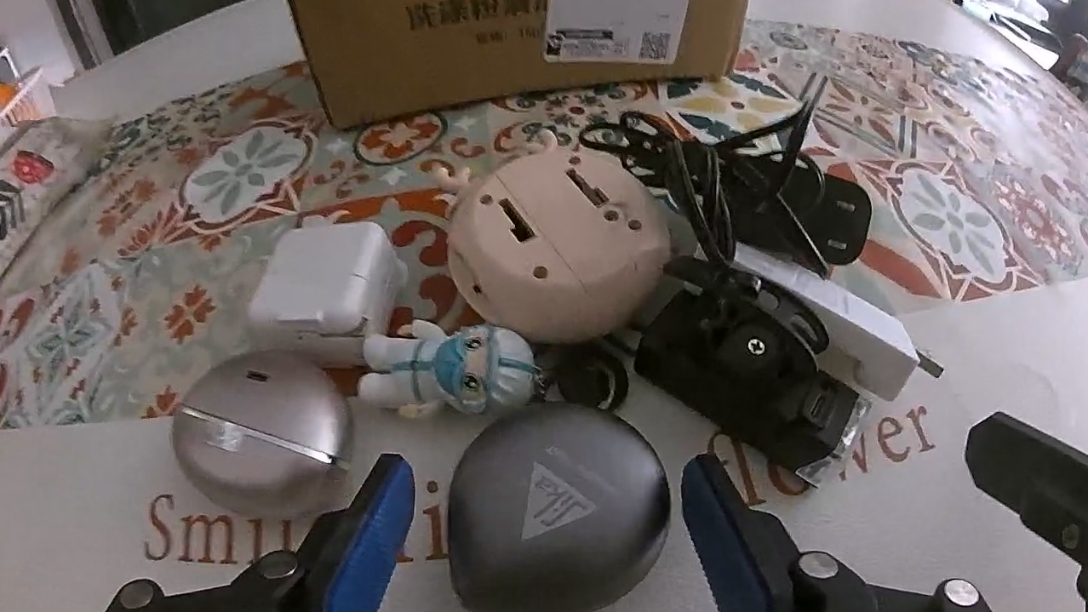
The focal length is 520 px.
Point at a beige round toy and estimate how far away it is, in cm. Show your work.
Location: (558, 255)
Opposite edges: (457, 289), (659, 203)
Size in pixels = sqrt((659 - 457)**2 + (289 - 203)**2) = 220 px
Real size ~ 6.9 cm
Depth = focal length * real size / size in pixels = 520 * 6.9 / 220 = 16.3 cm
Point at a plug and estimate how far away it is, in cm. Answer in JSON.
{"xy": [749, 196], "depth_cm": 14.7}
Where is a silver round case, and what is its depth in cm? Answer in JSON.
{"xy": [264, 430], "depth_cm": 12.6}
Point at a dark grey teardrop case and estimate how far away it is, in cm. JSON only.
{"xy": [558, 515], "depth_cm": 11.1}
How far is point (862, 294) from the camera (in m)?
0.18
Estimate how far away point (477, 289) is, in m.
0.16
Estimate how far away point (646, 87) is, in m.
0.27
